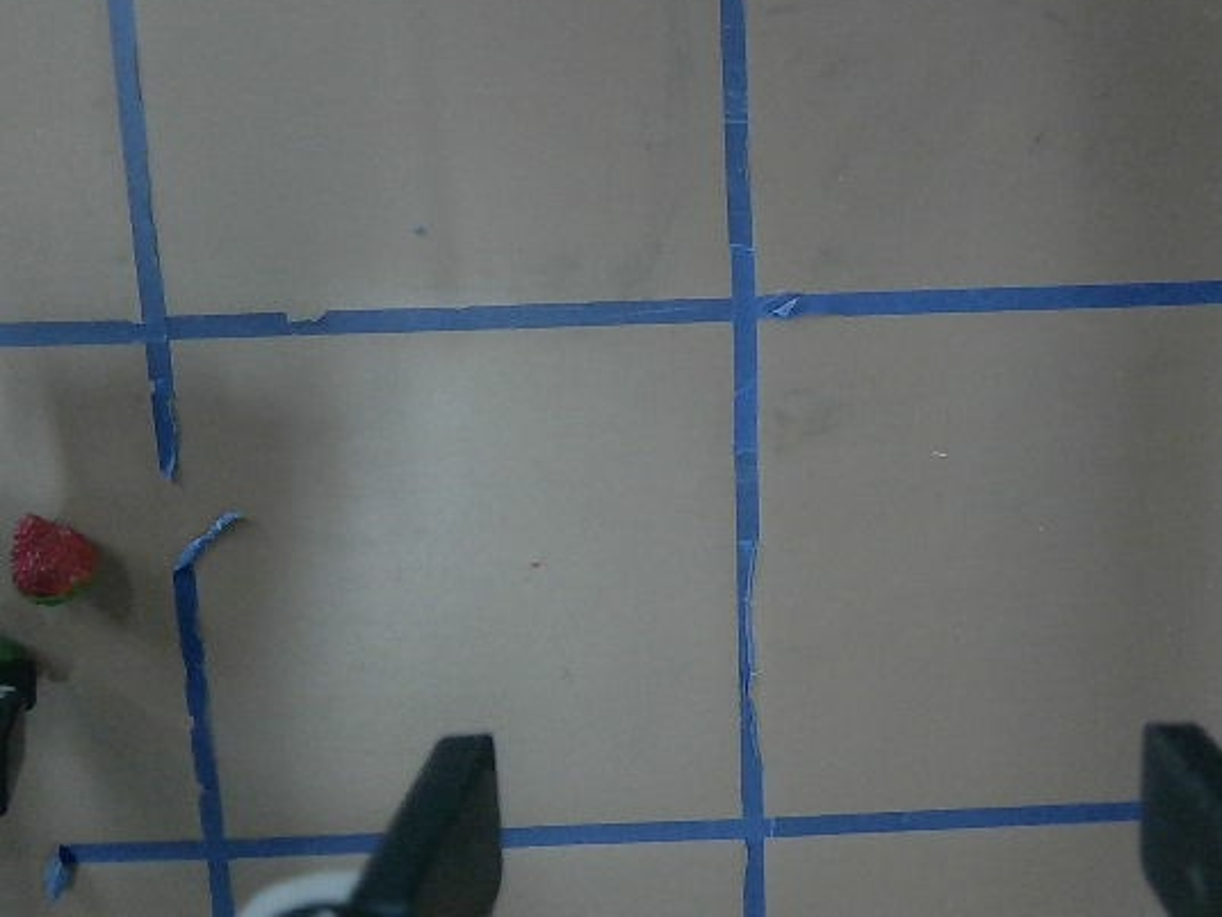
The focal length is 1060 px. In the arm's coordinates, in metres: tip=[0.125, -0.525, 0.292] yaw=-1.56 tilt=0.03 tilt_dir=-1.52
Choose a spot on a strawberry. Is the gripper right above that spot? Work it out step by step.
Strawberry: pixel (53, 562)
Where the gripper would land: (745, 439)
Gap right in the picture: about -0.280 m
Gap up in the picture: about -0.037 m
Picture right, in the arm's axes = (cos(yaw), sin(yaw)) = (cos(-1.56), sin(-1.56)) = (0.011, -1.000)
Picture up, in the arm's axes = (-sin(yaw), cos(yaw)) = (1.000, 0.011)
Move = gap right * picture right + gap up * picture up = -0.280 * (0.011, -1.000) + (-0.037) * (1.000, 0.011) = (-0.040, 0.280) m
Goal = tip + move = (0.125, -0.525) + (-0.040, 0.280) = (0.085, -0.245) m
Distance to move = sqrt((-0.040)^2 + 0.280^2) = 0.283 m
Lined up (within 0.02 m)? 0.283 >= 0.02, so no
